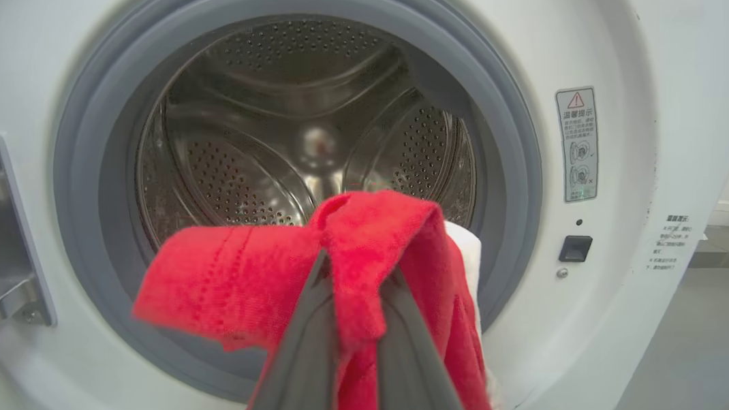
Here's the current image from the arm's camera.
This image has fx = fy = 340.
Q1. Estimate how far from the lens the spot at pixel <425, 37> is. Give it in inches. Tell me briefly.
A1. Close to 6.9 in.

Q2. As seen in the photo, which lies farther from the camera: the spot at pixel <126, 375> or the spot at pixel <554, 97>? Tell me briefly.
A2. Looks like the spot at pixel <126, 375>.

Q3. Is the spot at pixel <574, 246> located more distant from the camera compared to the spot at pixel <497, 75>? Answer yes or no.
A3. Yes

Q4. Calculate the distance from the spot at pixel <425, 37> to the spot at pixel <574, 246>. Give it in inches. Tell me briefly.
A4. Straight line: 7.4 in.

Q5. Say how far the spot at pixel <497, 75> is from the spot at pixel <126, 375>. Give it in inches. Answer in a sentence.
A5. The distance is about 13.0 in.

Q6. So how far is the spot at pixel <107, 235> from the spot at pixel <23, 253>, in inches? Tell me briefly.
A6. roughly 1.9 in

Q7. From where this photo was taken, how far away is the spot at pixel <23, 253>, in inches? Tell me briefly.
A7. Approximately 7.6 in.

